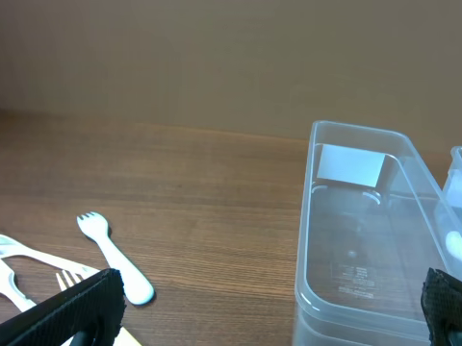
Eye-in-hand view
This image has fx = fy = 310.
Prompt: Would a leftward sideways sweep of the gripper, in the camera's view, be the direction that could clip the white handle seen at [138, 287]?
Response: Yes

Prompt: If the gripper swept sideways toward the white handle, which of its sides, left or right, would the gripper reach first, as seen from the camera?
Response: Right

